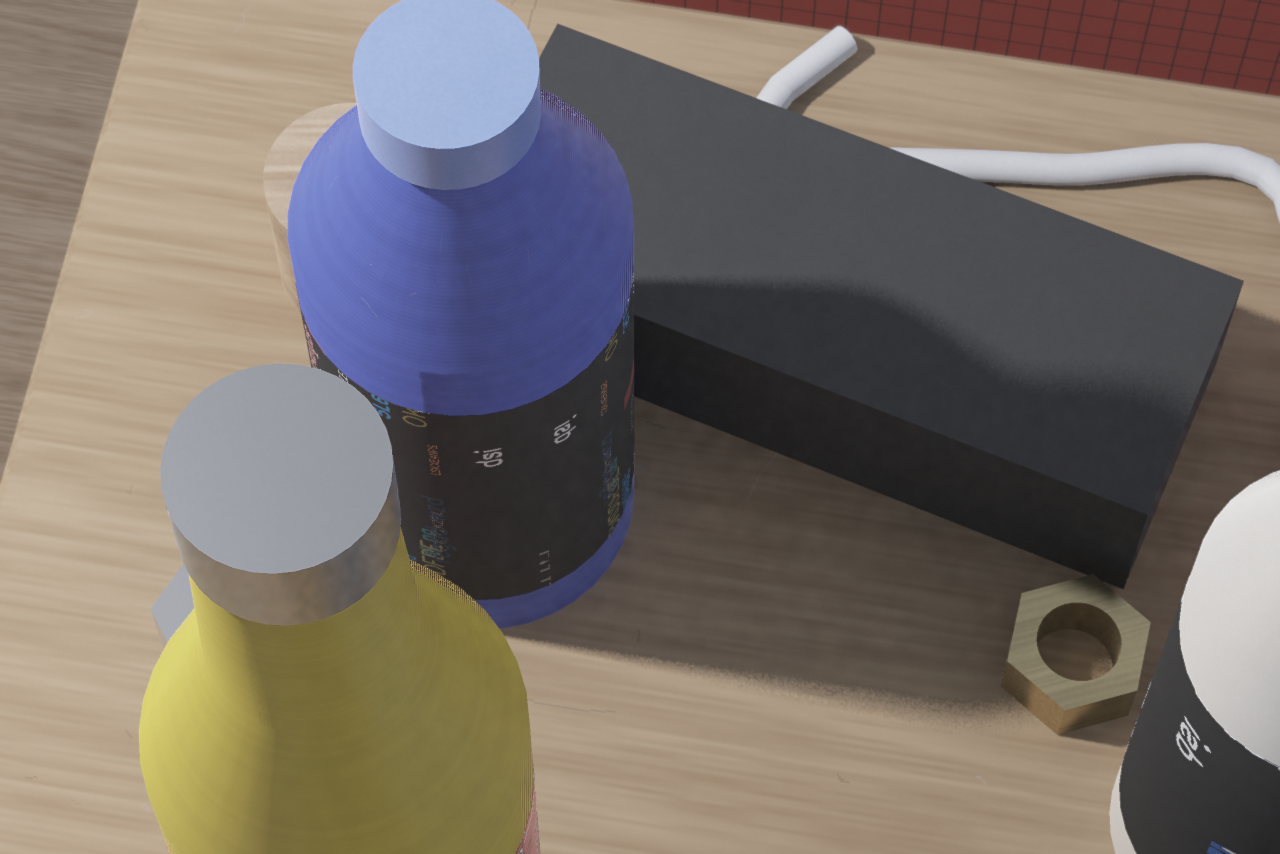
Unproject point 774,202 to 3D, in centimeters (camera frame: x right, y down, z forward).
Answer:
(2.7, -4.5, 67.9)

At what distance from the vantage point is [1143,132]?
2.389ft

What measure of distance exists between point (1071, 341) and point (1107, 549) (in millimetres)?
42

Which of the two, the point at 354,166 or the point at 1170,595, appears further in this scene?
the point at 1170,595

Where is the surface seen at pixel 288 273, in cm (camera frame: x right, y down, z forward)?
(-7.2, -3.1, 69.5)

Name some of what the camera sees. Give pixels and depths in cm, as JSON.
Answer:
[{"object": "nut", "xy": [1090, 617], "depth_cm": 67.0}]

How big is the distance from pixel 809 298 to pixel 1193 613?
0.136 metres

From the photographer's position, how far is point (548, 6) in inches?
29.22

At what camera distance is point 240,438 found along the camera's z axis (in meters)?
0.439

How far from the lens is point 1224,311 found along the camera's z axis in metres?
0.668

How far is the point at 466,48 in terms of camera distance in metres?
0.547

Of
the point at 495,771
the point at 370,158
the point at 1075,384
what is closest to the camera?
the point at 495,771

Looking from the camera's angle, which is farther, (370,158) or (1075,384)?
(1075,384)

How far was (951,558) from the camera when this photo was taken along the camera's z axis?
2.244 ft

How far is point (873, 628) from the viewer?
0.677 metres

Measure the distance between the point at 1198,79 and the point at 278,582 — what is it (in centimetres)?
93.8

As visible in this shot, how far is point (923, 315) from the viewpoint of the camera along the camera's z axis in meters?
0.668

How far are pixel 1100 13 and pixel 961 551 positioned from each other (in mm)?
643
